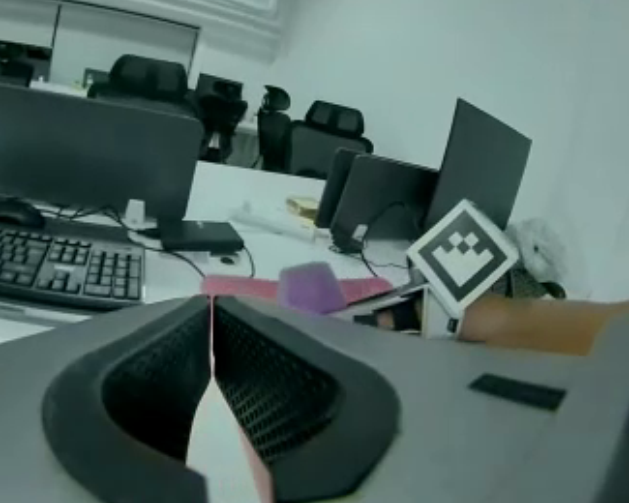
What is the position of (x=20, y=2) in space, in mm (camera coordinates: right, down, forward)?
(-3113, -2594, 1288)

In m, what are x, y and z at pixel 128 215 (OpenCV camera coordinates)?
(-0.381, -0.056, 0.529)

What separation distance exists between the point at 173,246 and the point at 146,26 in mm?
3427

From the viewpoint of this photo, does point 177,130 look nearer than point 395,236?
Yes

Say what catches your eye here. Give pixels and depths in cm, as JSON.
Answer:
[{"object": "cloth", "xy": [316, 283], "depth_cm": 32.4}]

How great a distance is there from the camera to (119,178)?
48.4 cm

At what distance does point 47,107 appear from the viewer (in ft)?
1.092

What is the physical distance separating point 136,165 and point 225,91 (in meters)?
2.242

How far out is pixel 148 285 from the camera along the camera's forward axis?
1.421 ft

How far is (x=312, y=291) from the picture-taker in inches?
12.72

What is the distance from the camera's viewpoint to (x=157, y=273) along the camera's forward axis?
46.6cm

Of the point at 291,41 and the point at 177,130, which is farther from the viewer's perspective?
the point at 291,41

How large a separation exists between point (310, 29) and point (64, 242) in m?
3.180

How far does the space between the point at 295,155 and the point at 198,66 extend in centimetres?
217.3

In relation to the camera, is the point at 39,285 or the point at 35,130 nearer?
the point at 39,285

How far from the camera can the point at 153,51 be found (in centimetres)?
246.3

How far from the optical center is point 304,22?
2.591 metres

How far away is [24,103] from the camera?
0.998 feet
